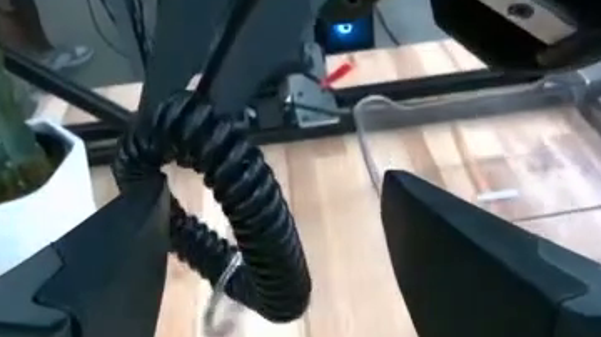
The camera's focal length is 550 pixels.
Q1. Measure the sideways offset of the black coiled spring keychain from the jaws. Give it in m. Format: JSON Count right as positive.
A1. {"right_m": -0.018}

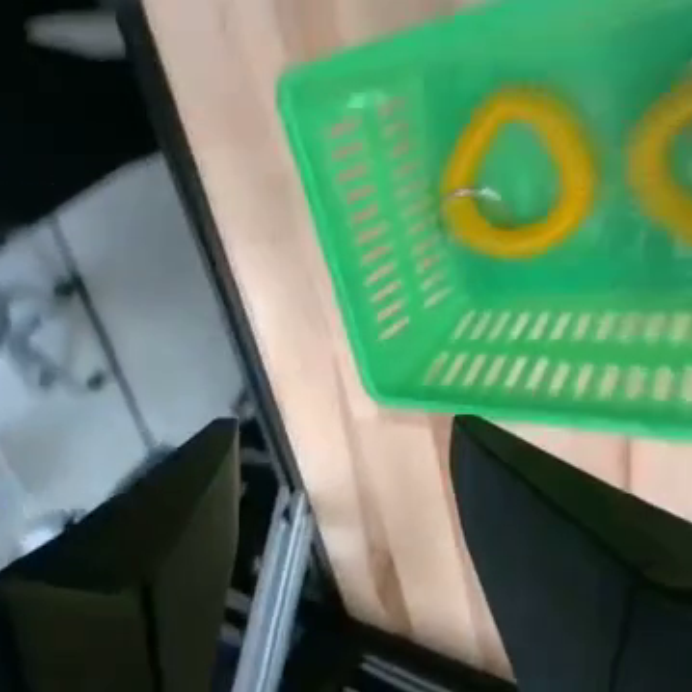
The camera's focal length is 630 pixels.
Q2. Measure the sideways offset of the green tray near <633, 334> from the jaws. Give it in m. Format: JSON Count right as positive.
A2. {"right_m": 0.092}

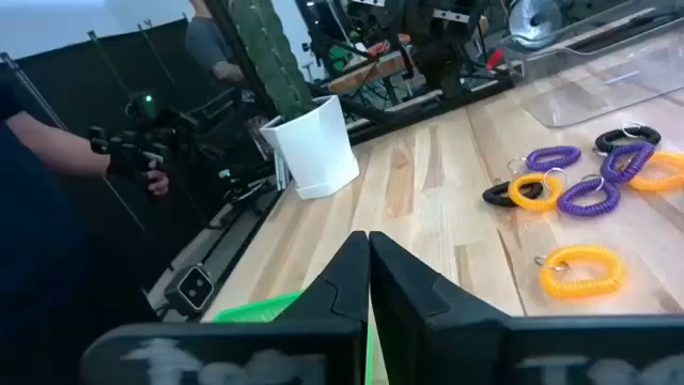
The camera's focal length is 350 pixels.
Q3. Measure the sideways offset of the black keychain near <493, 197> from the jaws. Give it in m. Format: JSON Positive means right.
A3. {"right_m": 0.156}

